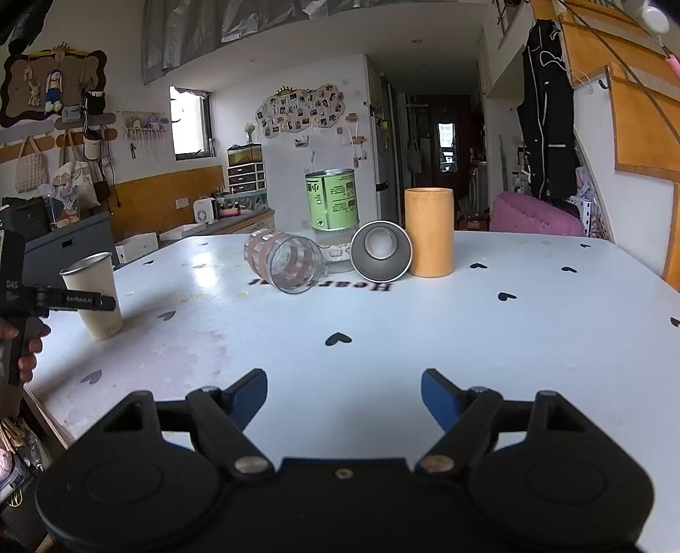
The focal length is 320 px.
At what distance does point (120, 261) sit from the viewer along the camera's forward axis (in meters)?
1.62

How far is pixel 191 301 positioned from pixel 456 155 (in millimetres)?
4455

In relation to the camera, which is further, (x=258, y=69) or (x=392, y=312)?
(x=258, y=69)

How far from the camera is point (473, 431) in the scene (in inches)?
2.59

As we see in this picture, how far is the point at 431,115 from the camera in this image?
385.5 cm

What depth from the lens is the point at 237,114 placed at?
107.76 inches

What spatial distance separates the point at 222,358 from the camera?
284mm

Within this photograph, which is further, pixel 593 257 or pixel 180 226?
pixel 180 226

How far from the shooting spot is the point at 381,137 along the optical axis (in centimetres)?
279.6

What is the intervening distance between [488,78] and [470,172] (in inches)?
84.96

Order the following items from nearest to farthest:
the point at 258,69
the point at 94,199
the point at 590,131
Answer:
the point at 590,131
the point at 94,199
the point at 258,69

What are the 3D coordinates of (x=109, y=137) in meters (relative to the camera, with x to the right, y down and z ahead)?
(-1.780, -1.186, 1.647)

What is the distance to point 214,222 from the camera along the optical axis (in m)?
2.54

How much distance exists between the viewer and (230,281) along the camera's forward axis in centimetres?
48.9

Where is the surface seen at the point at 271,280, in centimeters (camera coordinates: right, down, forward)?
(-9.7, -2.0, 40.1)

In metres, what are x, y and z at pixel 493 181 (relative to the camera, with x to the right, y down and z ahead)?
(1.241, -0.967, 2.358)

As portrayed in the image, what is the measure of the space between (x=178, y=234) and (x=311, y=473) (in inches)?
96.31

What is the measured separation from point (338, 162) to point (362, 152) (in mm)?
237

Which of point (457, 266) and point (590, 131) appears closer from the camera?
point (457, 266)

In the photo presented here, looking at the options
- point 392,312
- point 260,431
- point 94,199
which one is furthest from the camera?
point 94,199

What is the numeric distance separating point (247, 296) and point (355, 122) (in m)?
2.60

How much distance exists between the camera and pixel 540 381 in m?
0.21

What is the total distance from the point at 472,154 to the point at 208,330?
4.52m
